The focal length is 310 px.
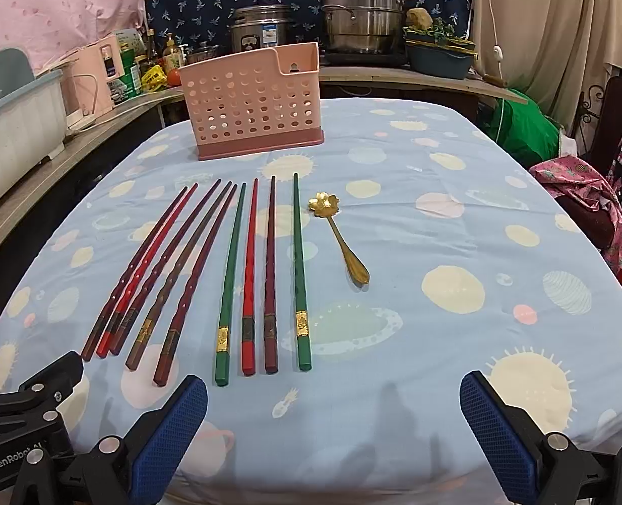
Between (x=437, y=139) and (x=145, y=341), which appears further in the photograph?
(x=437, y=139)

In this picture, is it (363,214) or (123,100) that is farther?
(123,100)

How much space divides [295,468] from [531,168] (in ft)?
3.651

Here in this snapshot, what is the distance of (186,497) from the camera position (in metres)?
0.129

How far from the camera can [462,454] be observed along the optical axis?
120mm

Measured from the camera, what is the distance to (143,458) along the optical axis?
0.059m

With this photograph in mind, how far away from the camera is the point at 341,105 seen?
1.912 feet

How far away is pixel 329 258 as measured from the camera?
0.240 meters

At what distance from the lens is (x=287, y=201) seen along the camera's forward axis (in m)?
0.310

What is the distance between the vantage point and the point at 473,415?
8.9 centimetres

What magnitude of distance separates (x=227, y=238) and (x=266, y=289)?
0.268ft

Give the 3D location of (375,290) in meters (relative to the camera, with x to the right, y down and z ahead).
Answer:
(0.044, 0.026, 0.211)

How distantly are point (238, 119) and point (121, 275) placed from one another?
25.4cm

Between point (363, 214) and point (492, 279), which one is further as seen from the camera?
point (363, 214)

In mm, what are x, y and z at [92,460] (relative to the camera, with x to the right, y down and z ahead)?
(-58, 50, 51)

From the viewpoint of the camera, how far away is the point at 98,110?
0.688m

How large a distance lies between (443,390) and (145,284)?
0.767 feet

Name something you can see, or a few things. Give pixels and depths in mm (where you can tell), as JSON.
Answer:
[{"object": "rice cooker", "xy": [260, 25]}, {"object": "basket", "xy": [255, 103], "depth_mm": 377}, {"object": "pale blue cloth", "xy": [459, 265], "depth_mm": 222}]
